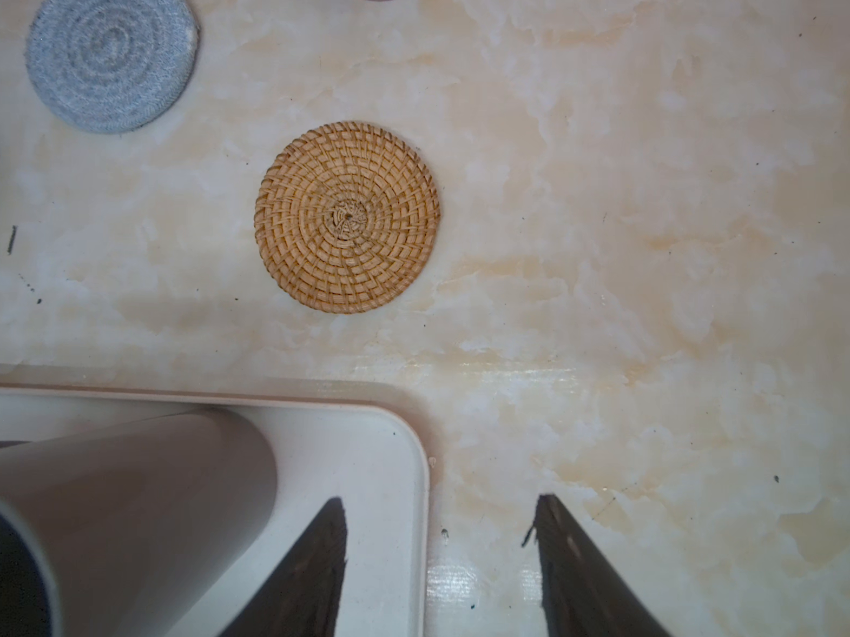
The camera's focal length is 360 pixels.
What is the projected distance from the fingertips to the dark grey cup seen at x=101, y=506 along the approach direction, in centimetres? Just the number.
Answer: 1.0
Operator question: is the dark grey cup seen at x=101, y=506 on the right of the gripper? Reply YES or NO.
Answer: NO
